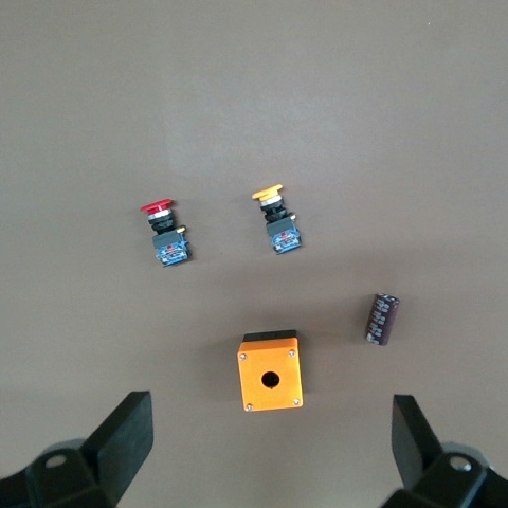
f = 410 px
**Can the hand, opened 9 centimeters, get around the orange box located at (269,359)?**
Yes.

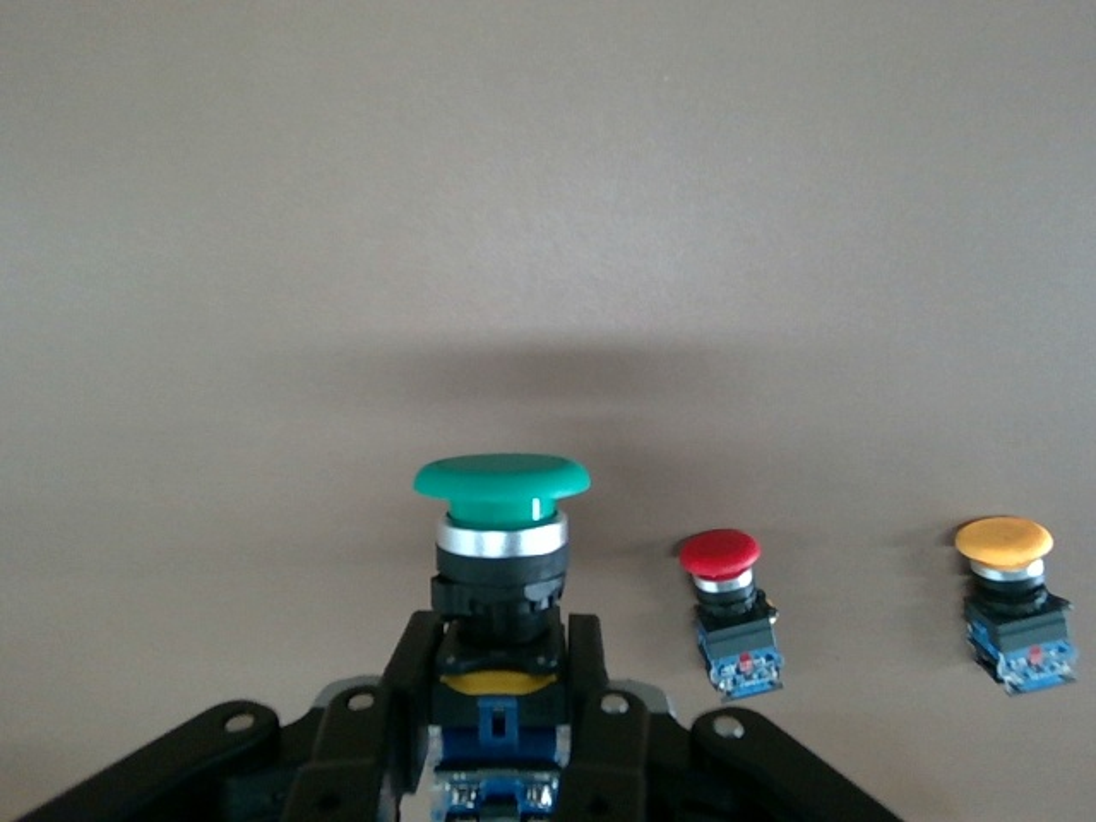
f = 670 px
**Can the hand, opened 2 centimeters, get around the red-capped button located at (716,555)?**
No.

